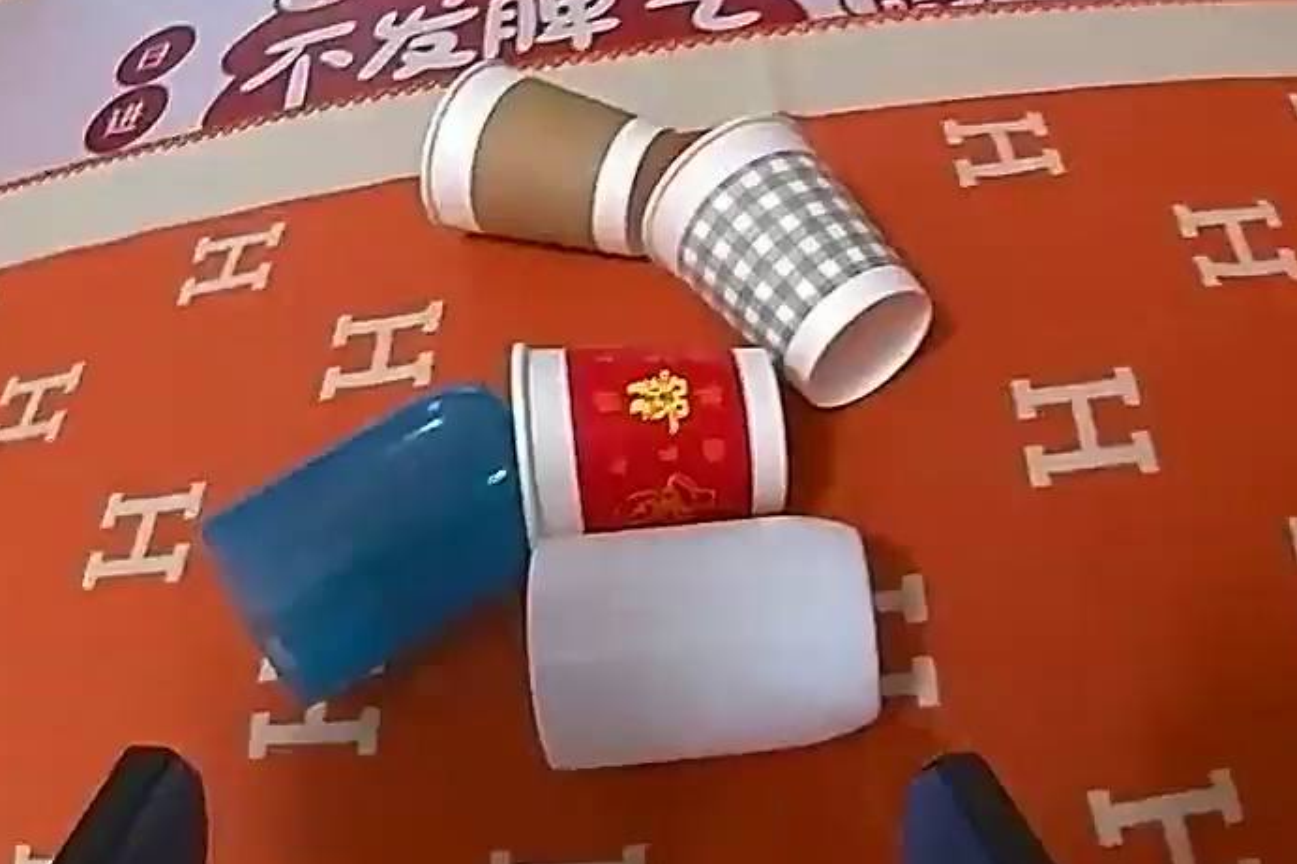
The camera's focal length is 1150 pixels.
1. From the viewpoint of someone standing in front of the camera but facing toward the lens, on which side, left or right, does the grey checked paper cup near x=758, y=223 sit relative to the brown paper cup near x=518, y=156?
left
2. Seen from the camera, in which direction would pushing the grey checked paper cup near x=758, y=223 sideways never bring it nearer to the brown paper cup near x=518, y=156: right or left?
right
